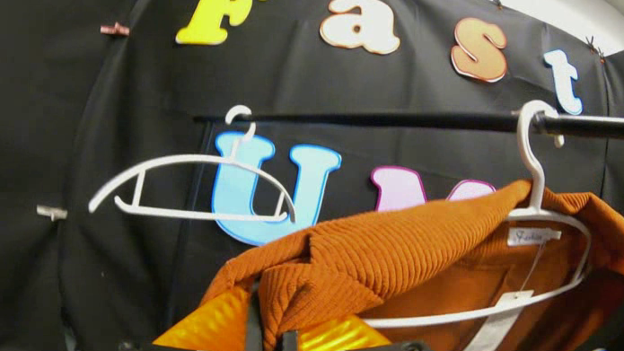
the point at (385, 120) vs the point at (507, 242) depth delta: 4.1 in
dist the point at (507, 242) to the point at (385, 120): 6.6 in
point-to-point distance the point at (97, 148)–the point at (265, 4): 30.1 in
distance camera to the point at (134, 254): 28.6 in
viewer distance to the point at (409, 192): 27.9 in
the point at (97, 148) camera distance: 28.1 in
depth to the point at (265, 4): 30.3 in
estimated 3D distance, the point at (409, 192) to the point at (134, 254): 32.1 in
